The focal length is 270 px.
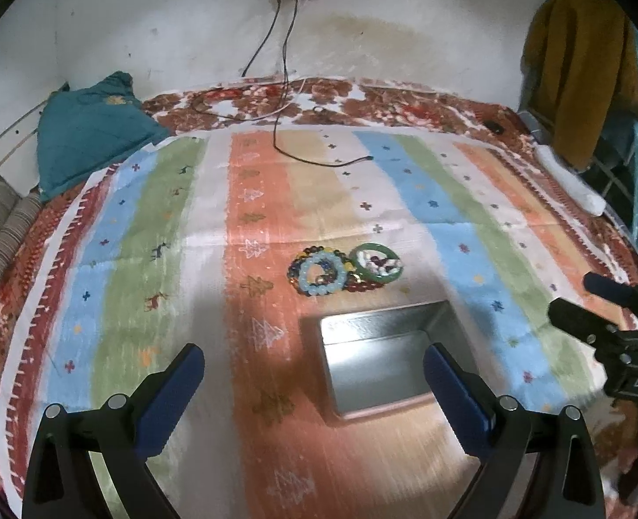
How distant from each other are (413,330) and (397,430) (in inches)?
4.51

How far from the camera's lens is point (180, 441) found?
187mm

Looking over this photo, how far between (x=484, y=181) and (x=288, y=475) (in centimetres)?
73.0

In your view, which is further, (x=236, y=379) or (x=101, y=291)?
(x=101, y=291)

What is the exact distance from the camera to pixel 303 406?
0.763 feet

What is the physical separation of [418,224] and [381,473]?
0.366 metres

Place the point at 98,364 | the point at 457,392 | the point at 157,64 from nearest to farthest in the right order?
the point at 457,392 < the point at 98,364 < the point at 157,64

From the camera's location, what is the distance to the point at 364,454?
0.202 meters

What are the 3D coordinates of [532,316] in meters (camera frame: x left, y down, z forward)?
(-0.342, 0.086, 0.323)

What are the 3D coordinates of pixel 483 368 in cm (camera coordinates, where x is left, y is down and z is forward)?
(-20.2, 13.0, 26.5)

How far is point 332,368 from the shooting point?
26.1cm

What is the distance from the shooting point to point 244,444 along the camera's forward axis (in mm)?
197

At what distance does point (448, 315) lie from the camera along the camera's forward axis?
253 mm

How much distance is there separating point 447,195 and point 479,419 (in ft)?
1.739

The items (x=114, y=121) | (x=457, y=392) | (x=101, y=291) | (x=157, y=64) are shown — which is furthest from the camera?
(x=157, y=64)

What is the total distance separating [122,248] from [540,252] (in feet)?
2.591

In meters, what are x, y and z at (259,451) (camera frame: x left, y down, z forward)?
(0.054, 0.173, 0.194)

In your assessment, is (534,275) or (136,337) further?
(534,275)

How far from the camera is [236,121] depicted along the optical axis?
66.8 cm

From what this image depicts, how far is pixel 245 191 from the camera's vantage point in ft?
1.484

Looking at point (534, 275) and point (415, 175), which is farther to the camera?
point (415, 175)

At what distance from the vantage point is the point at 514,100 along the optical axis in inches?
36.57

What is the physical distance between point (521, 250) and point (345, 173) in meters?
0.391
